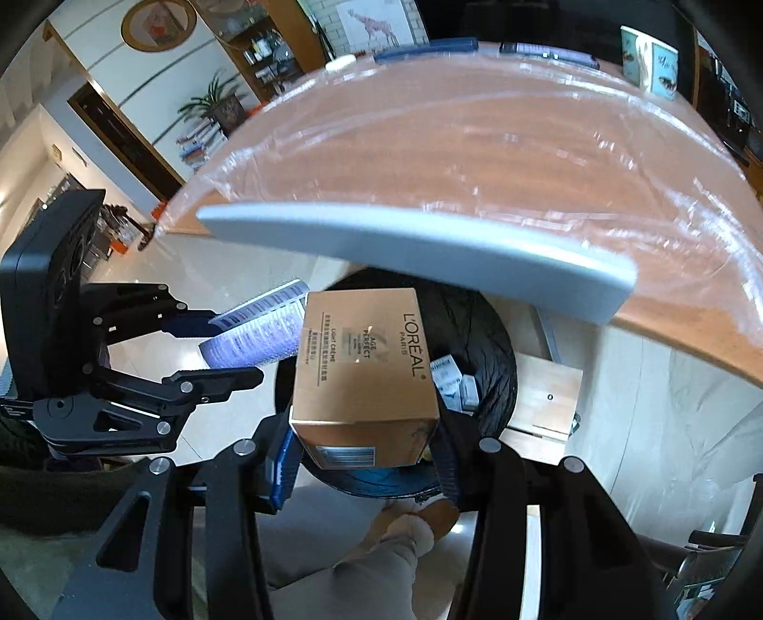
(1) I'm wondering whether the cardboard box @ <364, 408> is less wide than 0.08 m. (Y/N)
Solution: Y.
